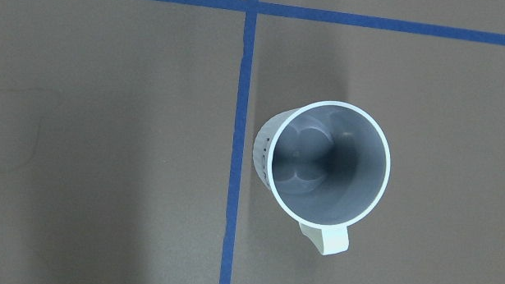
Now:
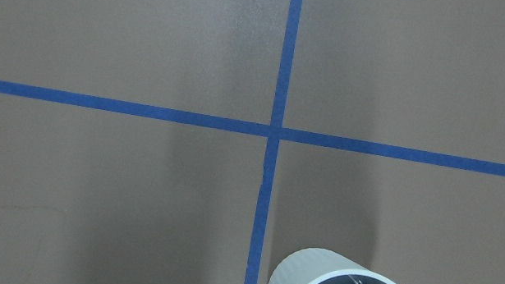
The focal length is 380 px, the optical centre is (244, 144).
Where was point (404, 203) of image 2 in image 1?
[370, 68]
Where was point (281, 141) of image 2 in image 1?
[258, 15]
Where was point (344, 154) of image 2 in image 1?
[316, 25]
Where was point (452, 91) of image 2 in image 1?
out of view
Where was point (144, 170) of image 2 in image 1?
[130, 48]
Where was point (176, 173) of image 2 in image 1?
[161, 50]
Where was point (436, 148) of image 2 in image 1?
[398, 15]
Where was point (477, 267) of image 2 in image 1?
[432, 120]
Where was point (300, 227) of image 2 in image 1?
[279, 94]
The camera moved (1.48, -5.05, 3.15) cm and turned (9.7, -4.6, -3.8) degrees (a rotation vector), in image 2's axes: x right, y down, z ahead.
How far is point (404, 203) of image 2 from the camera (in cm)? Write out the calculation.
Match in image 1: (370, 68)
Lens distortion: small
Corrected for the turn = (370, 68) rotated by (-9.7, 4.6, 3.8) degrees = (405, 142)
Shift in y = 142 - 203 = -61 px
Pixels from centre = 142 - 144 = -2 px
Depth = (focal length * move down - pixels from centre * move ahead) / shift = (380 * (-5.05) - (-2) * 3.15) / (-61) = (-1919 - (-6.3)) / (-61) = -1912.7 / (-61) = 31.4 cm
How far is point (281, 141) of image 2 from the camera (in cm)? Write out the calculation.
Match in image 1: (258, 15)
Lens distortion: small
Corrected for the turn = (258, 15) rotated by (-9.7, 4.6, 3.8) degrees = (294, 85)
Shift in y = 85 - 141 = -56 px
Pixels from centre = 85 - 144 = -59 px
Depth = (focal length * move down - pixels from centre * move ahead) / shift = (380 * (-5.05) - (-59) * 3.15) / (-56) = (-1919 - (-185.85)) / (-56) = -1733.15 / (-56) = 30.9 cm
